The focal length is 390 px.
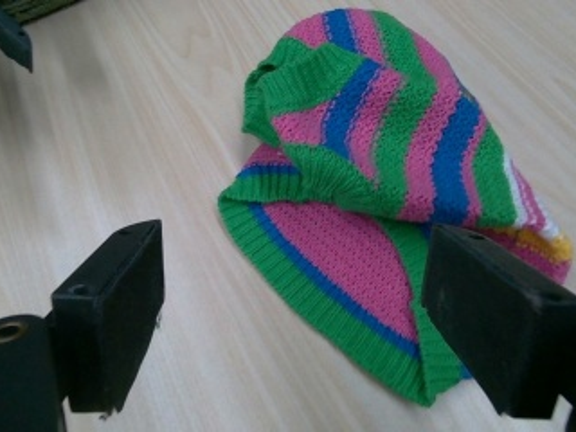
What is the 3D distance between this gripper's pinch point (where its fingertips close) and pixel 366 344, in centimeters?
10.2

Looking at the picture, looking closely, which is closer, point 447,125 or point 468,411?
point 468,411

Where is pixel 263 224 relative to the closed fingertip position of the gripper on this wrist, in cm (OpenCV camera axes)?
(-1.3, -0.2, 10.3)

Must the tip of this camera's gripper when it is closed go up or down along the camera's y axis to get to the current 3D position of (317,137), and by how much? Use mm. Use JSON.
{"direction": "up", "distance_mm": 44}

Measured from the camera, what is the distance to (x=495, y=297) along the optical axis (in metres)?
0.08

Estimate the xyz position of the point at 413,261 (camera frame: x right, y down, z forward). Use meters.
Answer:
(0.062, 0.023, 0.203)

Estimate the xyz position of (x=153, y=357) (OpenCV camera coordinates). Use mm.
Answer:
(-69, 73, 195)

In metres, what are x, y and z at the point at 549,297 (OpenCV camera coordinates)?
(0.043, 0.014, 0.068)

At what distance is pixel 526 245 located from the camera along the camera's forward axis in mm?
187

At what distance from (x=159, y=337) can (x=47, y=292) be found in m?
0.07

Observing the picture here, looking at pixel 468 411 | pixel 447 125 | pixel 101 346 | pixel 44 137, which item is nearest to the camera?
pixel 101 346

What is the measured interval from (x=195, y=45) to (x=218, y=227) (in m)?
0.14

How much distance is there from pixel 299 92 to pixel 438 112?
2.71 inches

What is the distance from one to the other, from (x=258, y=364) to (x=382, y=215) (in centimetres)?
9.4

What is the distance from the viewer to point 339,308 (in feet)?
0.65

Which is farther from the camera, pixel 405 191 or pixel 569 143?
pixel 569 143

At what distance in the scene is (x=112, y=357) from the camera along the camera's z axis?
0.217ft

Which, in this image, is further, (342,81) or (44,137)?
(44,137)

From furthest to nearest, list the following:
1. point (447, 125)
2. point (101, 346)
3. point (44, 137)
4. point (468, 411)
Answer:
point (44, 137)
point (447, 125)
point (468, 411)
point (101, 346)

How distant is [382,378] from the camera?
183 millimetres

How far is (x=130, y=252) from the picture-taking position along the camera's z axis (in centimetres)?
7.7

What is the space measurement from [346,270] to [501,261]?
126 millimetres

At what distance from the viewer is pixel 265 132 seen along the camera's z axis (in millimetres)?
215

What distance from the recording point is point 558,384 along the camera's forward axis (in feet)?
0.23

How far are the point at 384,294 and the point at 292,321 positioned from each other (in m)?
0.05

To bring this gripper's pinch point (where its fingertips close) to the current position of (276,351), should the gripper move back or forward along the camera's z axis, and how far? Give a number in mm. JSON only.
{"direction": "forward", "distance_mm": 81}

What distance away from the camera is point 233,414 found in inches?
7.22
